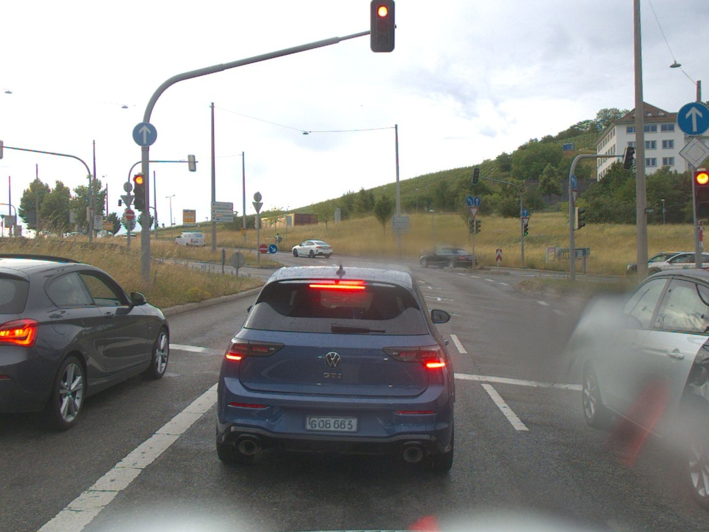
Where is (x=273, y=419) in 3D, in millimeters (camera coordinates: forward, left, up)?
(4697, 523, -939)

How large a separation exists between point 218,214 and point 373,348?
54801mm

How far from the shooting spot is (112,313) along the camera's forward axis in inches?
294

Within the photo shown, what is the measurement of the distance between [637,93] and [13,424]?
88.1 ft

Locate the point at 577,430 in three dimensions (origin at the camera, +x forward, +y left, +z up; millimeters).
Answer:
(7018, -2129, -1498)

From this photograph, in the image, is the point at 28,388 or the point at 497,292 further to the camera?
the point at 497,292

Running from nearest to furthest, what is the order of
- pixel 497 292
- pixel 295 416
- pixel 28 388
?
pixel 295 416 < pixel 28 388 < pixel 497 292

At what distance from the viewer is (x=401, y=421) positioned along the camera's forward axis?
15.7ft

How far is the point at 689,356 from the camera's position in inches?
204

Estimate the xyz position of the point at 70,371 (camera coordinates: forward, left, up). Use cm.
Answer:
(638, 248, -87)

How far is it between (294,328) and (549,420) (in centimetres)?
352

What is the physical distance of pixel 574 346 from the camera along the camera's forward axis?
1413 centimetres

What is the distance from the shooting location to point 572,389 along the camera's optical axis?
9.23 meters

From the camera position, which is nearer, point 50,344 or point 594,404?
point 50,344

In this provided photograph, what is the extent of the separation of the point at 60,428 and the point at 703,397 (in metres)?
4.91

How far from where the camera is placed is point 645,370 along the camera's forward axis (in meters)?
5.93

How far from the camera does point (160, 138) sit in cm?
1806

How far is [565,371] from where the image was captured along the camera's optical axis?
1082cm

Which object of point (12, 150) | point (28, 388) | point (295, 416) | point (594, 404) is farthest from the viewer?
point (12, 150)

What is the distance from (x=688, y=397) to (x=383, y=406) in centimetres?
221

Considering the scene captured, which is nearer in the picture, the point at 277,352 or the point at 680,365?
the point at 277,352

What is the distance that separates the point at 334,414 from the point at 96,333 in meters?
3.12

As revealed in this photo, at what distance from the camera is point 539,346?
45.3ft
